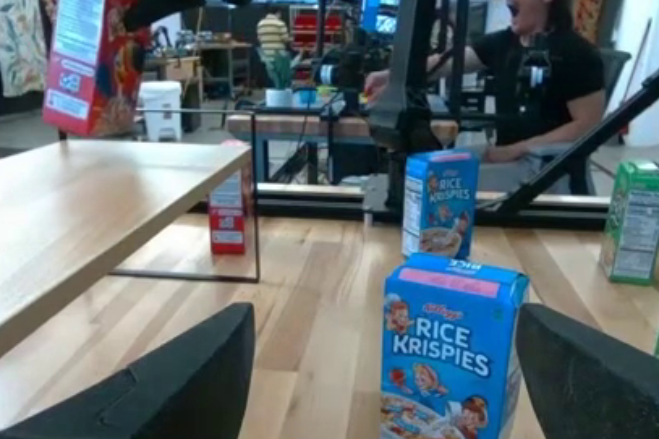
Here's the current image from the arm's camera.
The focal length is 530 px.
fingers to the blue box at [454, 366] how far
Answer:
7.7 inches
